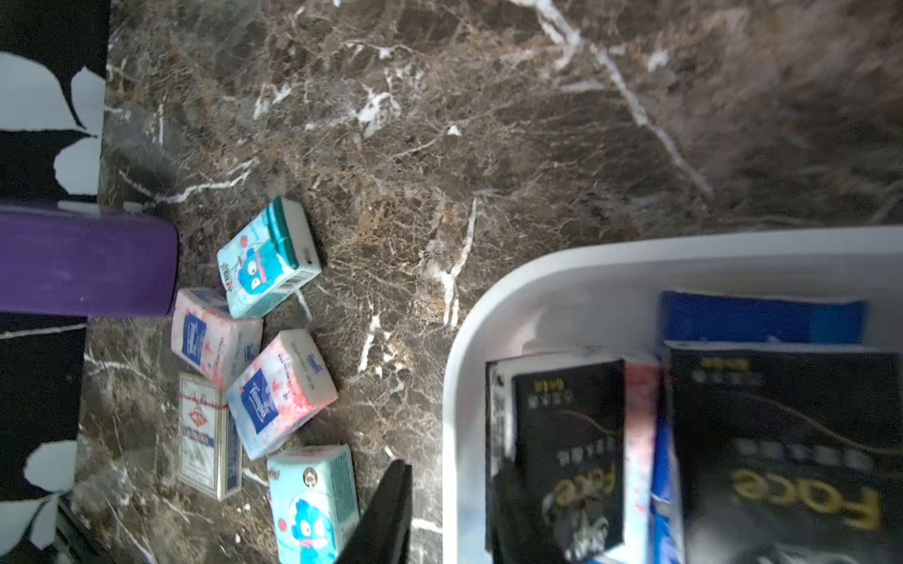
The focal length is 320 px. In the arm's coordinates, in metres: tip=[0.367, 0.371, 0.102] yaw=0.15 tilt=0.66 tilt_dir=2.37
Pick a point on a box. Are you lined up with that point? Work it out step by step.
Box: pixel (312, 474)
Spot straight below the gripper: (479, 436)
Gap right in the picture ~ -0.118 m
Gap up in the picture ~ -0.050 m
Picture right, in the arm's axes = (cos(yaw), sin(yaw)) = (cos(0.15), sin(0.15)) = (0.989, 0.149)
Picture up, in the arm's axes = (-sin(yaw), cos(yaw)) = (-0.149, 0.989)
Move = gap right * picture right + gap up * picture up = -0.118 * (0.989, 0.149) + (-0.050) * (-0.149, 0.989) = (-0.109, -0.067) m
Goal = tip + move = (0.367, 0.371) + (-0.109, -0.067) = (0.258, 0.304) m
Length of the move = sqrt((-0.109)**2 + (-0.067)**2) = 0.128 m
Lined up (within 0.02 m)? 0.128 >= 0.02, so no
